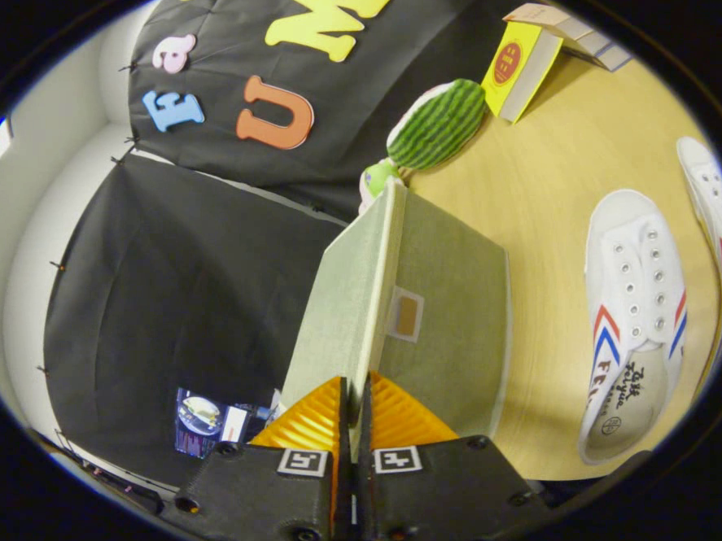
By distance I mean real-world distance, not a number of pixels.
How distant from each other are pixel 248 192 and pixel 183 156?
41.3 cm

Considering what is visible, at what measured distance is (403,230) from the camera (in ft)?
0.63

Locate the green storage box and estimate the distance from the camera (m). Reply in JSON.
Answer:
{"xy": [451, 315], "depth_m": 0.196}

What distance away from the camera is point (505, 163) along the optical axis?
1.169 feet

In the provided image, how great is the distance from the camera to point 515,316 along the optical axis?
0.830ft

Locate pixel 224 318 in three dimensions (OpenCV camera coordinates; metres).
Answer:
(-0.594, 0.241, 1.015)

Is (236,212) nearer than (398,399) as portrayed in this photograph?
No

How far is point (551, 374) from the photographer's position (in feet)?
0.59

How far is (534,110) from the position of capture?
0.29 meters

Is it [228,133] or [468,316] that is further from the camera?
[228,133]

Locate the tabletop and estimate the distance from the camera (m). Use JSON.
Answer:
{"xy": [549, 176], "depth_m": 0.260}

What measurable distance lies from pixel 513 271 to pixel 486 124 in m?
0.40

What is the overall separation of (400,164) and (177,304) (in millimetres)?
1063

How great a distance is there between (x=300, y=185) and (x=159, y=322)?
0.93 meters

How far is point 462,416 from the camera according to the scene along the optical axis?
0.581 ft

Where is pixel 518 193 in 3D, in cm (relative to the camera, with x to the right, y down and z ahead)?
(22.8, -12.7, 31.2)

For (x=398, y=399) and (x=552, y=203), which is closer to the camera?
(x=398, y=399)

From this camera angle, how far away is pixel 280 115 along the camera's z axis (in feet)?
2.30

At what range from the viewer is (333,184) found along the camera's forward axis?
96.8 cm
